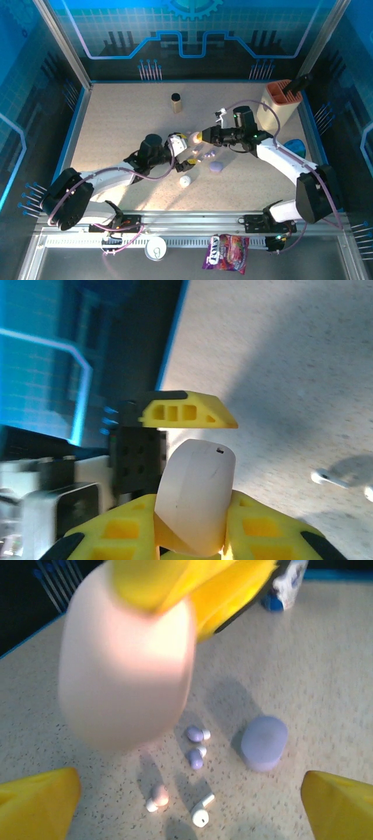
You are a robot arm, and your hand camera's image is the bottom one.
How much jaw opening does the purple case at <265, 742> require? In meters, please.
about 0.040 meters
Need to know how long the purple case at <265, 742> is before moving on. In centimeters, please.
about 5.9 centimeters
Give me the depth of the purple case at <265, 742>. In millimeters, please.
about 221 millimeters
